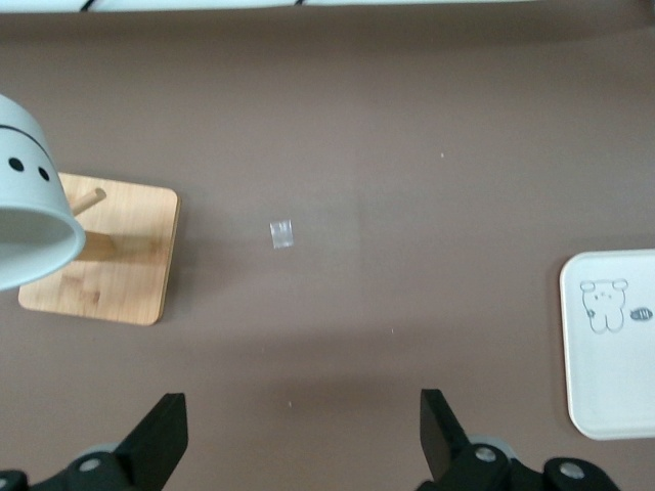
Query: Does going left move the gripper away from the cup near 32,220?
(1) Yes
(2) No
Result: 2
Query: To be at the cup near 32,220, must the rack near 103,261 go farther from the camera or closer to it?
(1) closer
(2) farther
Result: 1
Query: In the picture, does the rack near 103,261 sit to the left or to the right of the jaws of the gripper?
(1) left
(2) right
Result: 1
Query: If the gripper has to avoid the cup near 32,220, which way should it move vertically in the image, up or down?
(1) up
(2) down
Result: 2
